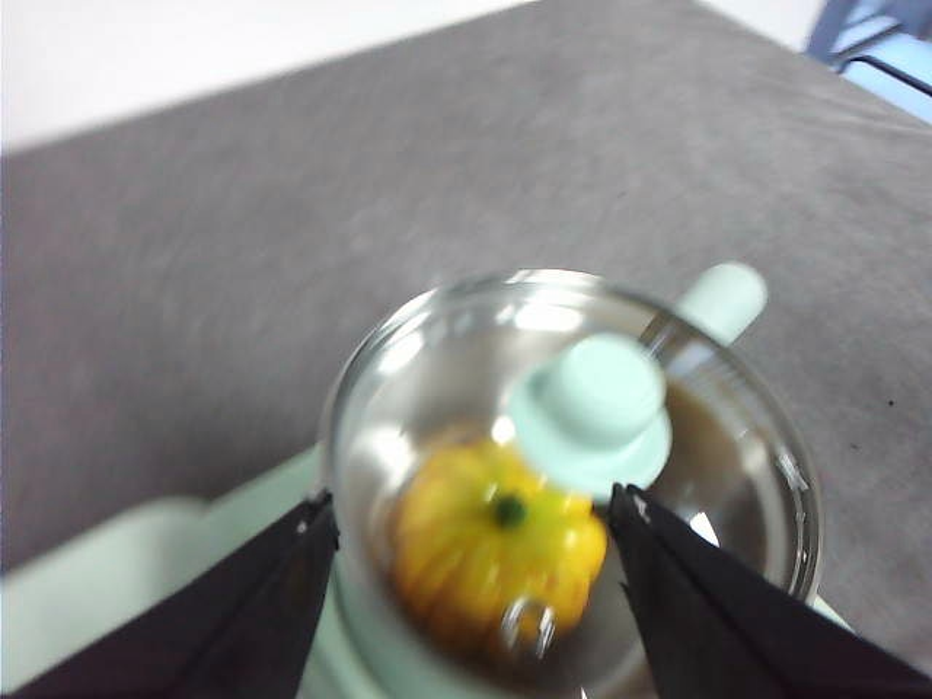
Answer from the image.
The depth of the pumpkin @ 495,546 is 21.9 centimetres.
I need to move sideways to line up with the pumpkin @ 495,546, and the move is 0.5 centimetres to the right.
